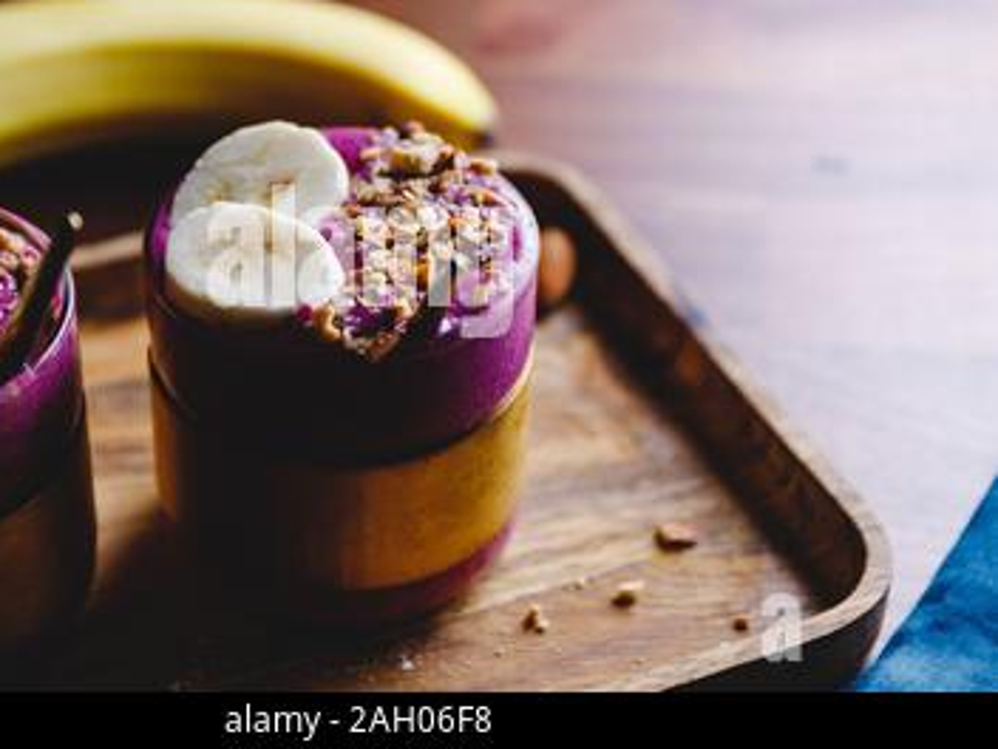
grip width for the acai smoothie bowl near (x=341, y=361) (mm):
77
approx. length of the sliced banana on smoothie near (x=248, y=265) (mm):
35
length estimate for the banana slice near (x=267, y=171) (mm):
35
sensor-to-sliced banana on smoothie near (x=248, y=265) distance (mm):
529
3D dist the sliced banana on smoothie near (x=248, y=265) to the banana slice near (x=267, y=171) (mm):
32
